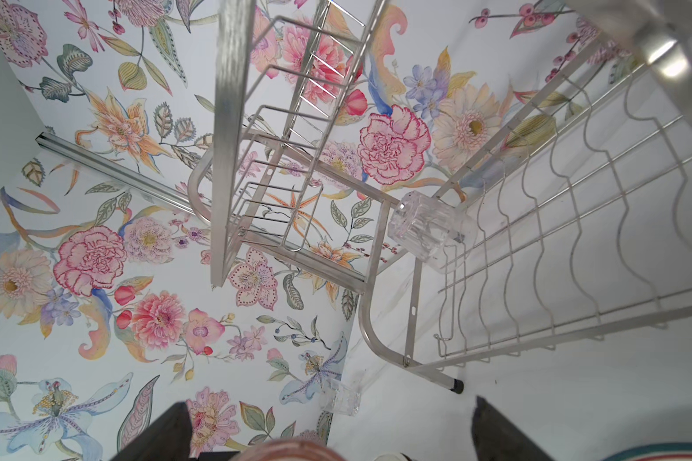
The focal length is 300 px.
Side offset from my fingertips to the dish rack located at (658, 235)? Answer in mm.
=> 273 millimetres right.
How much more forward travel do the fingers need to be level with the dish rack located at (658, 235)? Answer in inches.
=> ~6.2 inches.
